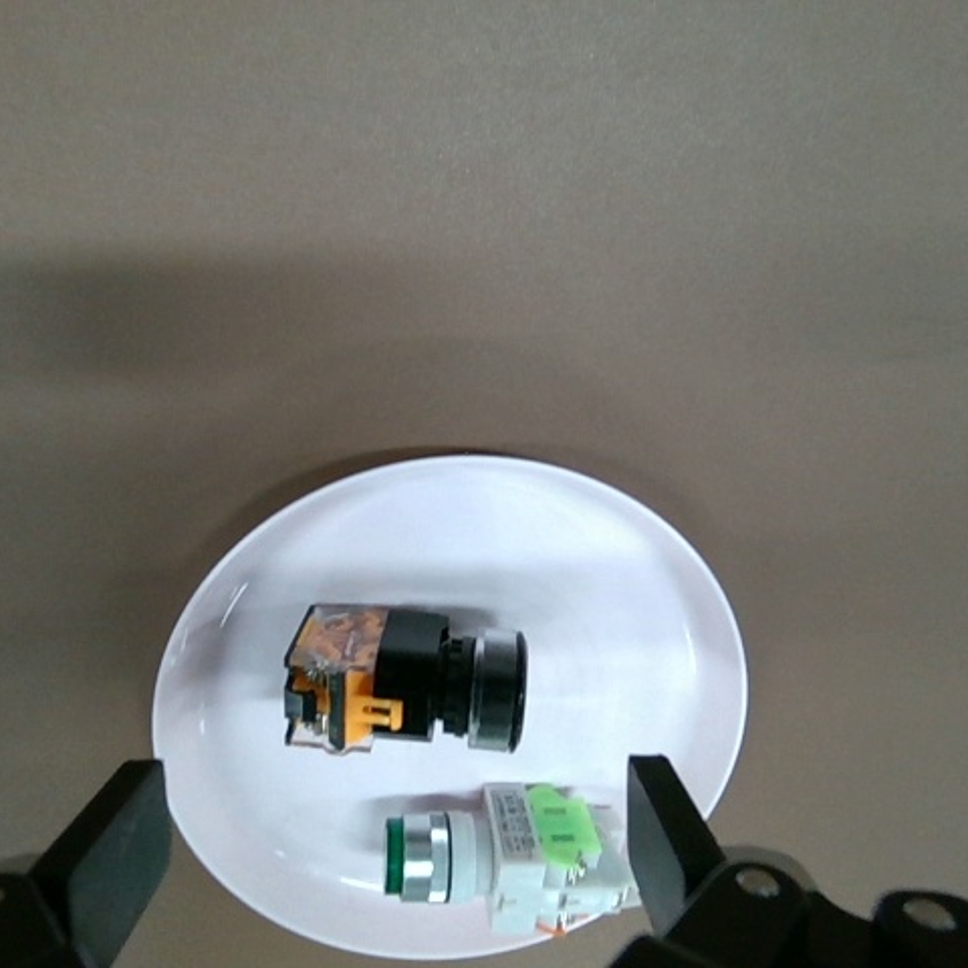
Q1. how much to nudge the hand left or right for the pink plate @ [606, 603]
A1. right by 6.2 cm

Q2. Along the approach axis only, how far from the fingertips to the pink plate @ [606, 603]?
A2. 8.5 cm

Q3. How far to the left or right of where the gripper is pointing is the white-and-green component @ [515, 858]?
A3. right by 3.3 cm

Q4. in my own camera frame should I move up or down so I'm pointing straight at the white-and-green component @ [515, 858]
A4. down

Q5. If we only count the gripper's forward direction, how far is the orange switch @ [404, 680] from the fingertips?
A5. 4.7 cm

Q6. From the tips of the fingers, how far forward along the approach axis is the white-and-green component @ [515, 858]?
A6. 7.2 cm

